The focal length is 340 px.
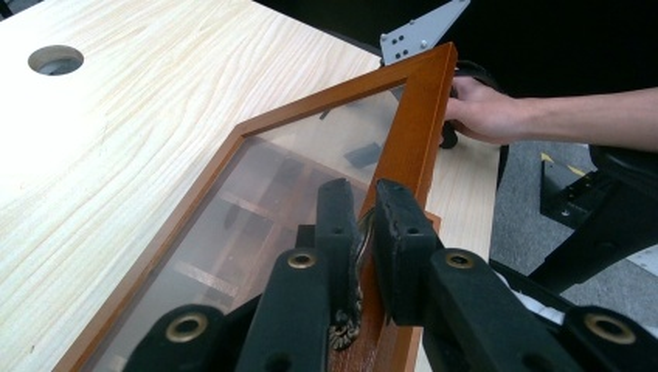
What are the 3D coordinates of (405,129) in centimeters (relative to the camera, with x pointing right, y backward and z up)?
(3.9, -17.3, 2.9)

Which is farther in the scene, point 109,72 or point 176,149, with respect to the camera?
point 109,72

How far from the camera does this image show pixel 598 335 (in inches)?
2.18

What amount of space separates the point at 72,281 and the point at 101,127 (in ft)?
0.510

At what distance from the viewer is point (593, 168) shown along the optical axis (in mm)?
1605

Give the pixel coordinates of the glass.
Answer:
(270, 179)

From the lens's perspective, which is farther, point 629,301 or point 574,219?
point 574,219

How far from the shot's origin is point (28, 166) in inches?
11.72

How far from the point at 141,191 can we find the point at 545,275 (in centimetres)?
60.2

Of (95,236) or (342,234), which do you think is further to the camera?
(95,236)

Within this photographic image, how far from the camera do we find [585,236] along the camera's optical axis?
46.5 cm

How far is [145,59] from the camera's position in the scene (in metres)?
0.397

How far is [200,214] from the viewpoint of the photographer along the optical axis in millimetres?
270

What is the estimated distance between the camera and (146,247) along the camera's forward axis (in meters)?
0.263

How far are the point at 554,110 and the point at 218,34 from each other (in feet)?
1.361

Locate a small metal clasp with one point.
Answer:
(345, 338)

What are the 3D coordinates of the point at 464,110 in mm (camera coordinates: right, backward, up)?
(136, -337, 76)

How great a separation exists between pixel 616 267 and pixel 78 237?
169.7 centimetres

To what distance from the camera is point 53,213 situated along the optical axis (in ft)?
0.925
